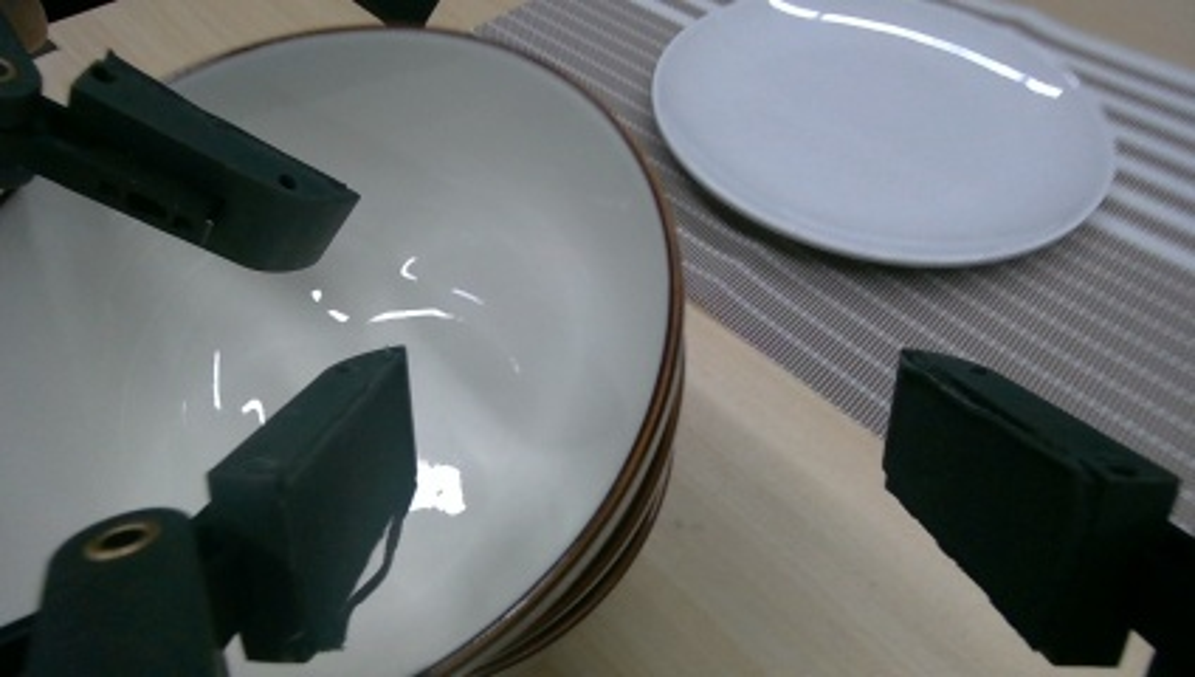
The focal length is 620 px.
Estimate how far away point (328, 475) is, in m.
0.069
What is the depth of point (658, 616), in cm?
17.4
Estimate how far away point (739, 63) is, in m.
0.317
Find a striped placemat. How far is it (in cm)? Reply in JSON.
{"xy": [1072, 317], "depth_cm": 23.1}
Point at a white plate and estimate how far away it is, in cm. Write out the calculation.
Location: (877, 119)
Edges: (663, 132), (1109, 132)
Span in the image = 1109 − 663 = 446 px
Real span ≈ 19.6 cm
Depth = focal length × real span ÷ span in the image = 620 × 19.6 ÷ 446 = 27.2 cm
